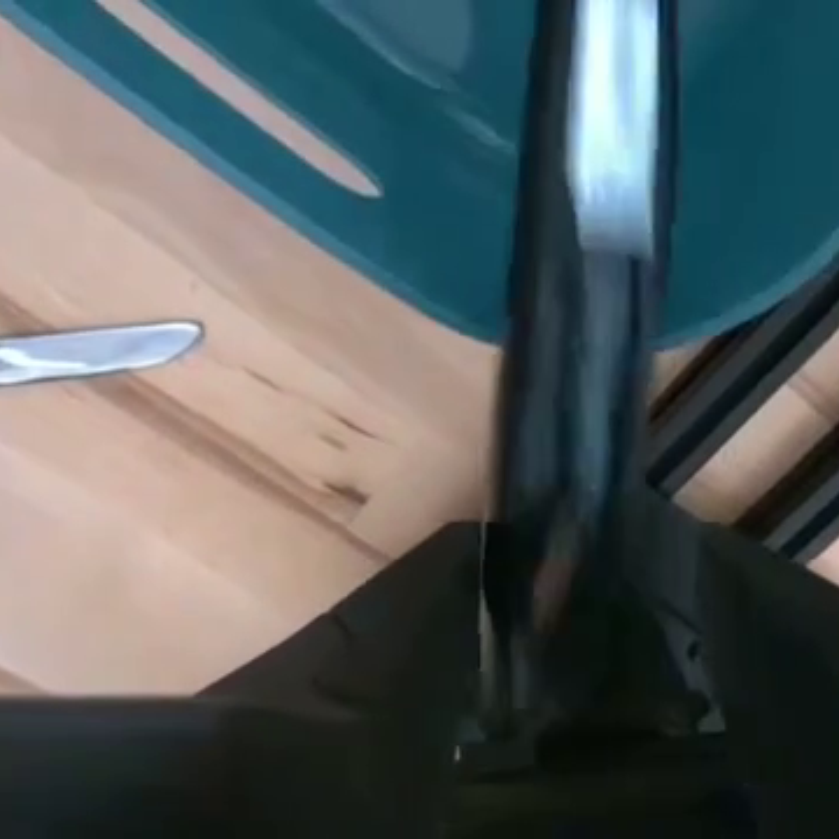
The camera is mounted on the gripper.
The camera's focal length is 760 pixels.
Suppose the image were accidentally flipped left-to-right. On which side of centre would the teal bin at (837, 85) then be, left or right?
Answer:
left
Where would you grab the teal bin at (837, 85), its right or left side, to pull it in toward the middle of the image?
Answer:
left
